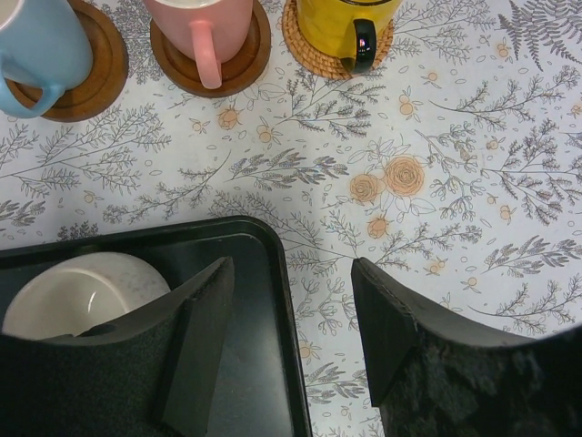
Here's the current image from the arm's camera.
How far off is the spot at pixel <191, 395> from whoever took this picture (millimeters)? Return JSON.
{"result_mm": 93}
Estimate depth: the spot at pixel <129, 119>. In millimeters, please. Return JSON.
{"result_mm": 325}
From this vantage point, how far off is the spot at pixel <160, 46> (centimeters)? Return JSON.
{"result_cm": 31.9}
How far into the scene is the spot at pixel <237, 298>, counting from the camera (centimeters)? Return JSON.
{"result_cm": 32.4}
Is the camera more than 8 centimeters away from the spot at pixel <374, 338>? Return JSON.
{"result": true}
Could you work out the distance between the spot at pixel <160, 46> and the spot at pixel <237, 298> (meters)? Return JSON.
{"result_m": 0.238}
